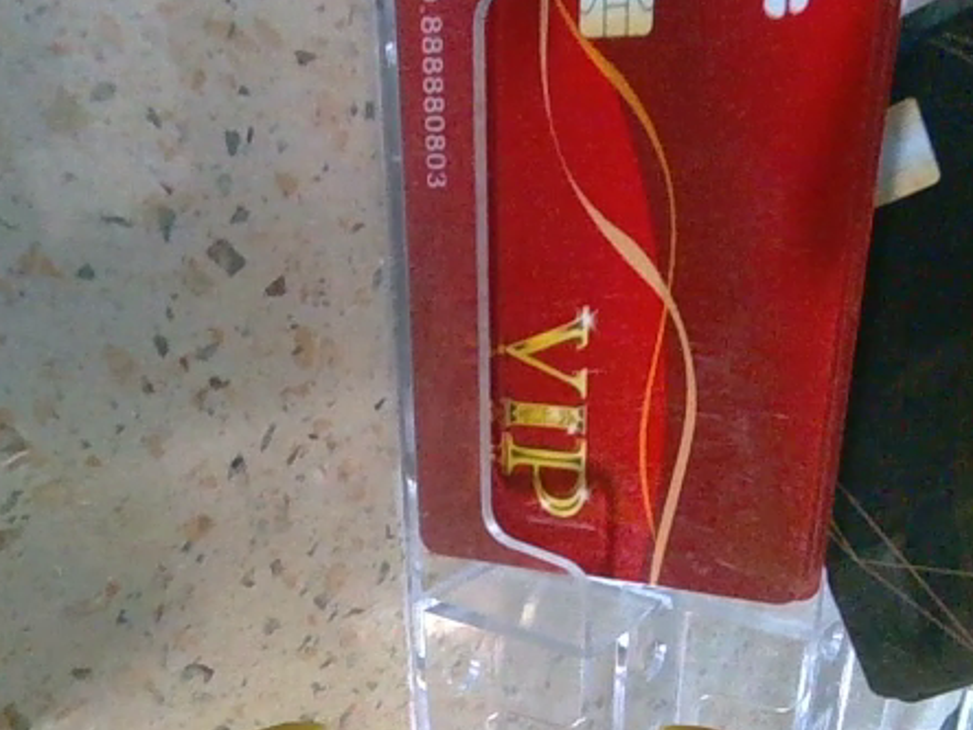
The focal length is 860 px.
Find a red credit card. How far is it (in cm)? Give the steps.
Location: (678, 108)
Edges: (408, 264), (864, 264)
Size in pixels = 864 - 408 = 456 px
Real size: about 5.6 cm
Depth = focal length * real size / size in pixels = 860 * 5.6 / 456 = 10.6 cm
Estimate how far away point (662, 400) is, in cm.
10.9
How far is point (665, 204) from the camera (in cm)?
10.1
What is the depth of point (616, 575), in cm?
12.0
